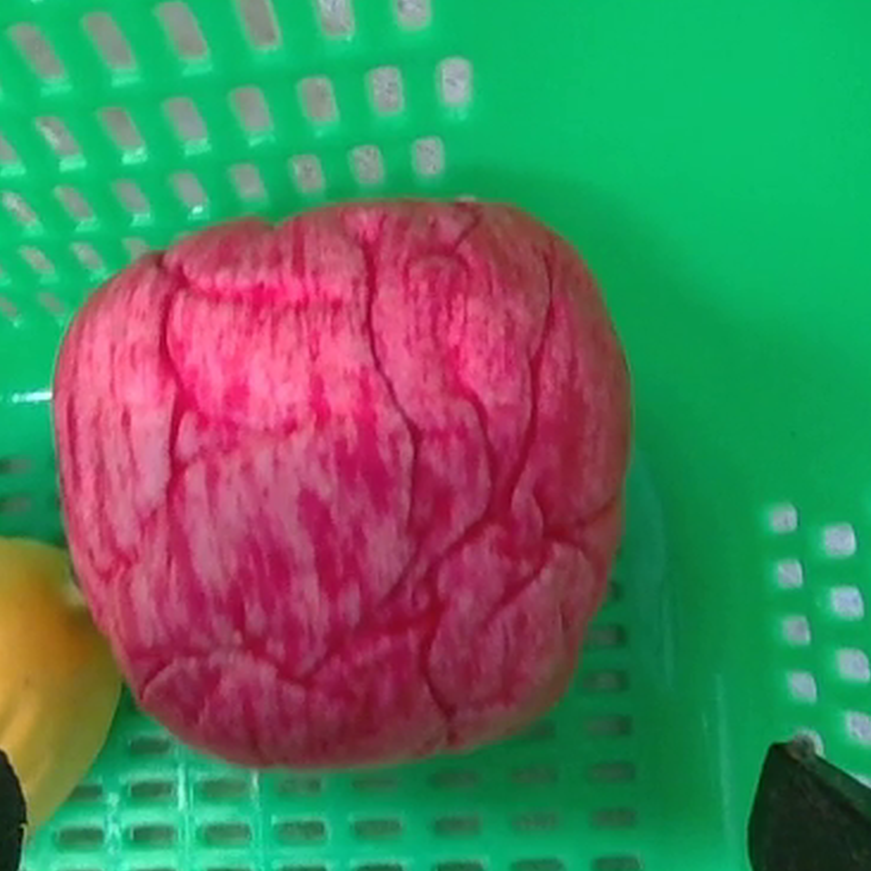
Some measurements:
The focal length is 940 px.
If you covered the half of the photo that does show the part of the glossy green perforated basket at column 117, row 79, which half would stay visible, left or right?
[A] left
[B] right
B
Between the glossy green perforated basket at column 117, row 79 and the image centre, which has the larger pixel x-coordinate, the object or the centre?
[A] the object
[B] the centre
B
